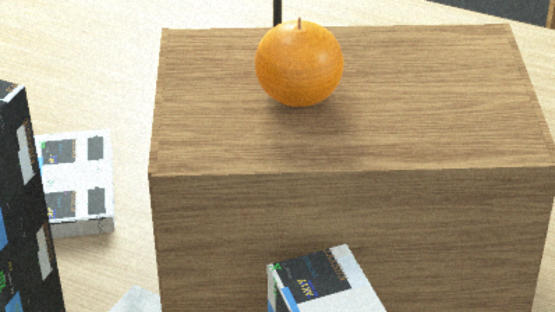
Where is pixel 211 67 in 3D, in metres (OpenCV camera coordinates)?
(-0.056, -0.075, 0.914)

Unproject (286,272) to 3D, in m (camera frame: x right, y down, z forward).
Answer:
(0.007, 0.089, 0.826)

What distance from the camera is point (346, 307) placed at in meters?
0.80

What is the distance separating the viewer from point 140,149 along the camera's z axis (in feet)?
3.97

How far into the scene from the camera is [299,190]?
81.8 centimetres

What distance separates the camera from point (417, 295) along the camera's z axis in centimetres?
89.6

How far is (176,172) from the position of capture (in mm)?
808

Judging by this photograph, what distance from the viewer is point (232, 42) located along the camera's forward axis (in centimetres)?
94.4

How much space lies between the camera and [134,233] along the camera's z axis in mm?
1105

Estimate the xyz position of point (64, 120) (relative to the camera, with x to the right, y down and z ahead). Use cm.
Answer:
(-24.3, -4.1, 125.1)

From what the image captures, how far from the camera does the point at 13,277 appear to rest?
903 millimetres

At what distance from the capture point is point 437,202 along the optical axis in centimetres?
83.1
